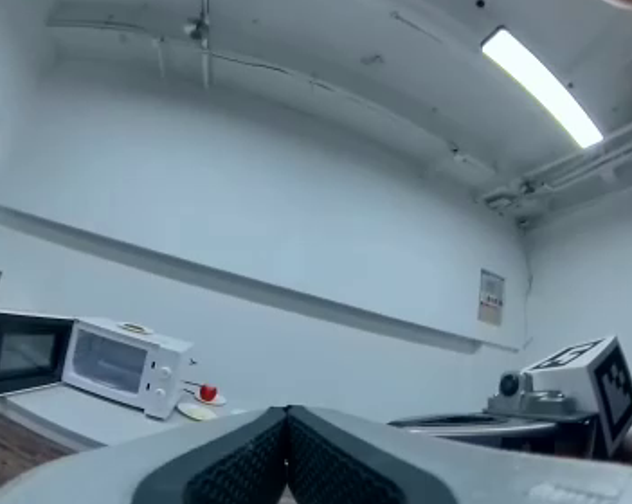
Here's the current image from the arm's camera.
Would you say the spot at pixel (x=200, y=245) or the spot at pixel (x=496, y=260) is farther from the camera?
The spot at pixel (x=496, y=260).
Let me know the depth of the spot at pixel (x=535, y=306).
2.80 m.
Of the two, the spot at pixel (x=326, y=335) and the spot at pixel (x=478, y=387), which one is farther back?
The spot at pixel (x=478, y=387).
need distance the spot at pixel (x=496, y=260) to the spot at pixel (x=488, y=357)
1.10 m.
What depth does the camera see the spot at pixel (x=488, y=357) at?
2.66 m.
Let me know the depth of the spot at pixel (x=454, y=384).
2.45 m.
